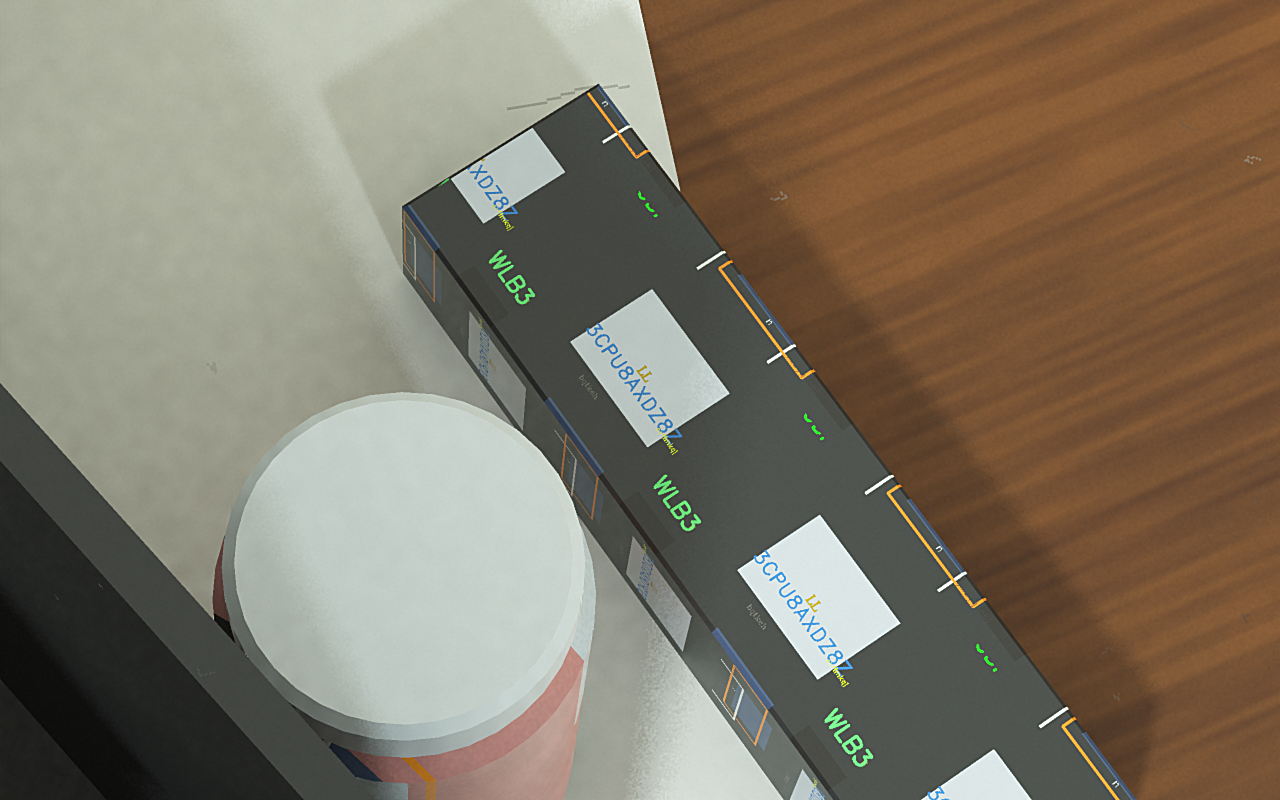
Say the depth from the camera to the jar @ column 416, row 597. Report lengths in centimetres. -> 56.0
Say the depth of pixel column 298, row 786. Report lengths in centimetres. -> 45.3
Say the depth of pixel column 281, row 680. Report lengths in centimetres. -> 55.5
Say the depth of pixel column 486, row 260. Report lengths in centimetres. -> 67.3
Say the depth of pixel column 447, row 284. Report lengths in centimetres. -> 68.0
